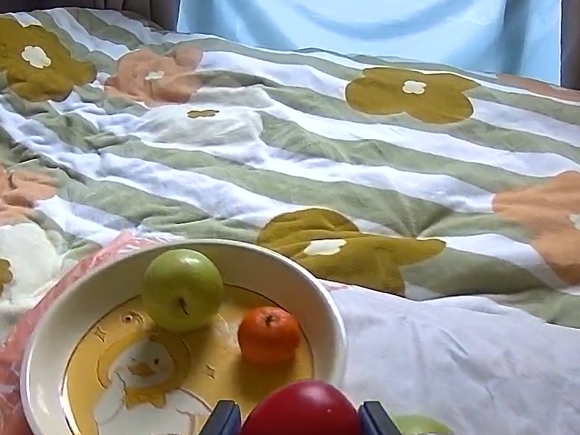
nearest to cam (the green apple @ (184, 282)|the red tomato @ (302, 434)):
The red tomato
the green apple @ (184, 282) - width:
5.4 centimeters
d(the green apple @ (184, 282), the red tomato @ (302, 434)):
22.6 centimeters
